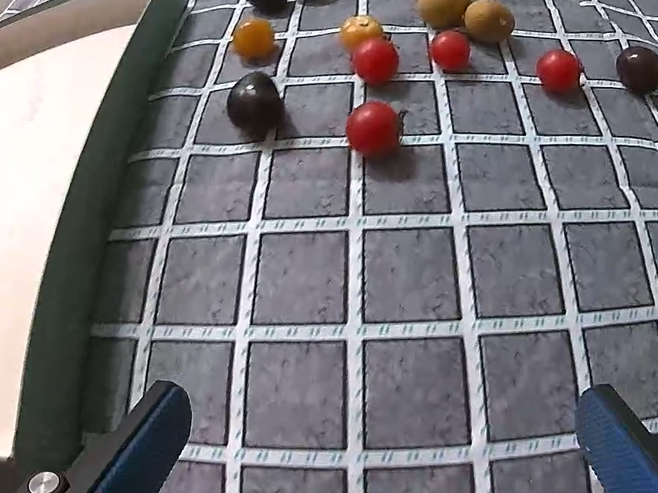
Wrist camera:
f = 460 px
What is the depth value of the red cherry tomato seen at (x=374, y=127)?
The red cherry tomato seen at (x=374, y=127) sits about 7.0 inches away.
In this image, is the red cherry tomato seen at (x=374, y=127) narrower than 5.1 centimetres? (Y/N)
Y
